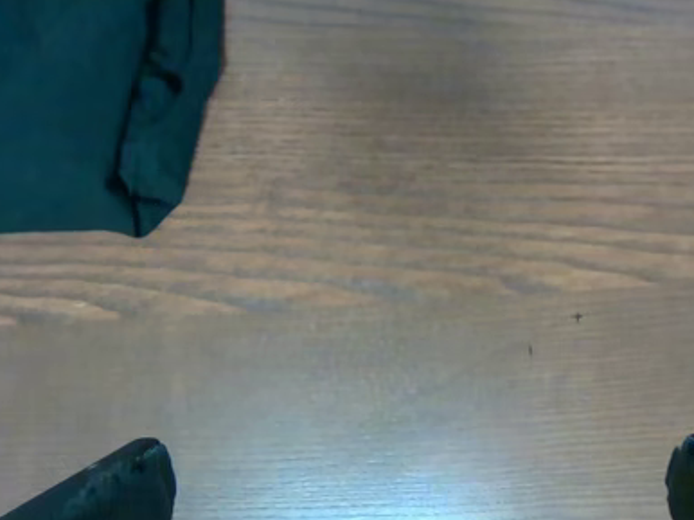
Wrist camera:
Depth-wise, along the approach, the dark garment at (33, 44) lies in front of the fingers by 298mm.
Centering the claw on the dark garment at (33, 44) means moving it 234mm left and 37mm up.
